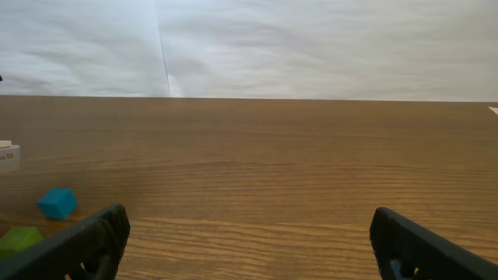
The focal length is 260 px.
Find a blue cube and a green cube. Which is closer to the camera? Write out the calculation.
Blue cube: at (57, 203), depth ~ 31.1 cm
Green cube: at (21, 236), depth ~ 26.4 cm
Compare the depths: 26.4 < 31.1
Answer: green cube
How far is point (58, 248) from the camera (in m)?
0.068
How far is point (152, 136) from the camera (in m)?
0.491
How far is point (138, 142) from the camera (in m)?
0.472
